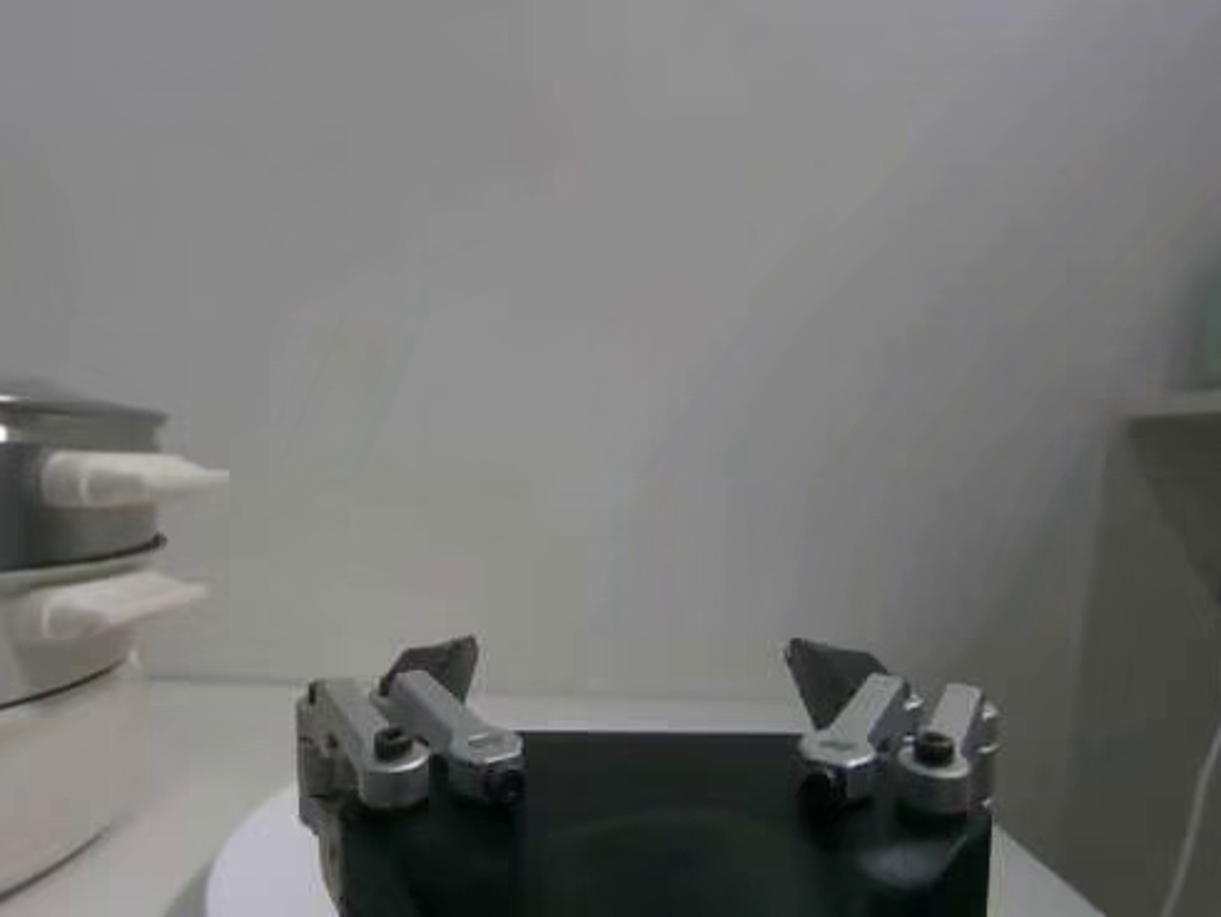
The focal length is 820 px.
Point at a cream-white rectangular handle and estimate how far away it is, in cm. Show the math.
Pixel: (71, 611)
Edges: (17, 622), (205, 587)
Apparent span = sqrt((205 - 17)**2 + (622 - 587)**2) = 191 px
True span ~ 8.8 cm
Distance = focal length * true span / apparent span = 820 * 8.8 / 191 = 37.8 cm
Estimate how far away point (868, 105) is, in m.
0.728
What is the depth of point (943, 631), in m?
0.757
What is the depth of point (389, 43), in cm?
69.7
